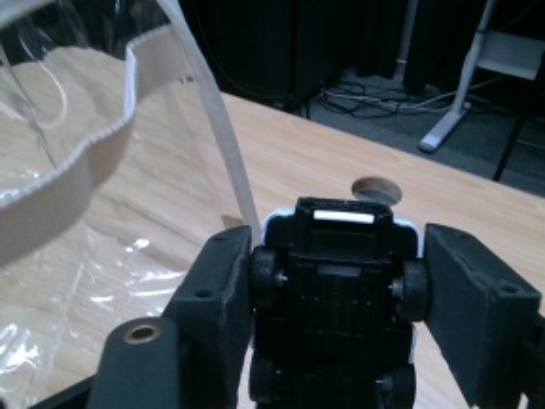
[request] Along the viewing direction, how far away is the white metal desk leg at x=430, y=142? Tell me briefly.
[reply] The white metal desk leg at x=430, y=142 sits 167.0cm from the camera.
